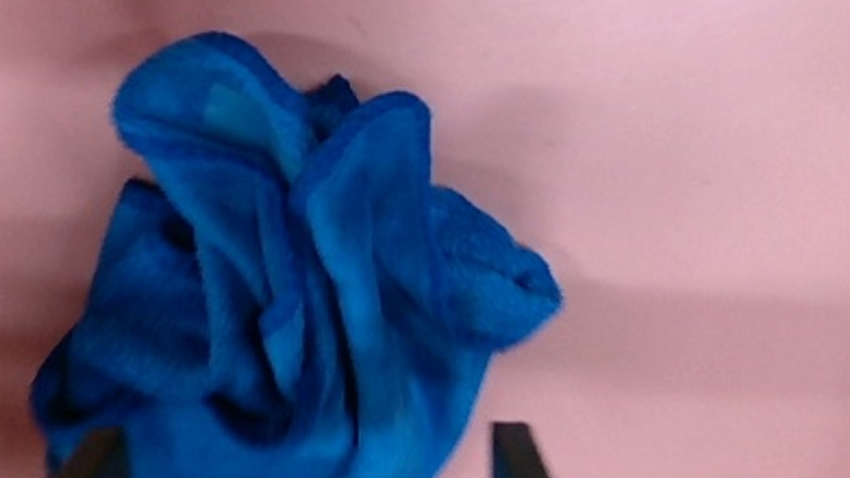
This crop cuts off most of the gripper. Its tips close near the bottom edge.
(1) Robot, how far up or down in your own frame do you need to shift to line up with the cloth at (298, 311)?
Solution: up: 2cm
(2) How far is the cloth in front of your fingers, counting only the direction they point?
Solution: about 4cm
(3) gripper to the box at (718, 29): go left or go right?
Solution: right
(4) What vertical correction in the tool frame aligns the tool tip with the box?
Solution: up: 8cm
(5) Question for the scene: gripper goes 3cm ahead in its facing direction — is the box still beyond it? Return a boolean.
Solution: true
